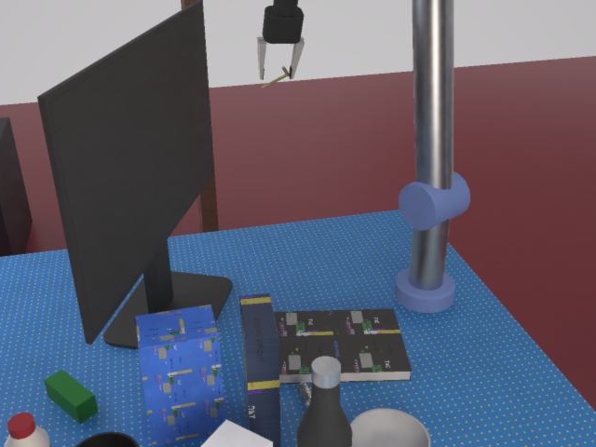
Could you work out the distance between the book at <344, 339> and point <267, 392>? 0.258 metres
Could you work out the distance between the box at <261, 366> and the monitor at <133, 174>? 0.331 metres
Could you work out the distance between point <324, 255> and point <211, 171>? 0.275 metres
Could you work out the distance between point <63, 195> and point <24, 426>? 0.275 metres
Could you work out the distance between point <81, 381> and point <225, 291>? 0.300 metres
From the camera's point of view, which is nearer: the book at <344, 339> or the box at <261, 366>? the box
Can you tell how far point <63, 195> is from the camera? 0.747 metres
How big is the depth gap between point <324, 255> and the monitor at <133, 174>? 0.381 metres
